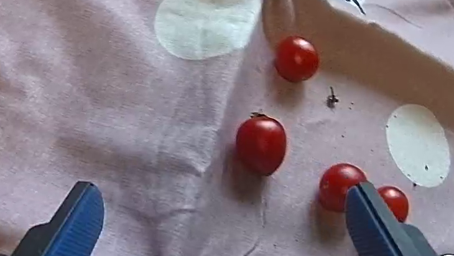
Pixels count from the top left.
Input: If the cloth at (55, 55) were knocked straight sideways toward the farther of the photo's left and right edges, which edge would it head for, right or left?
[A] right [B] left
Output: A
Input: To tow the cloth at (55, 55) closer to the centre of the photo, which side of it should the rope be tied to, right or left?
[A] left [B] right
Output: B
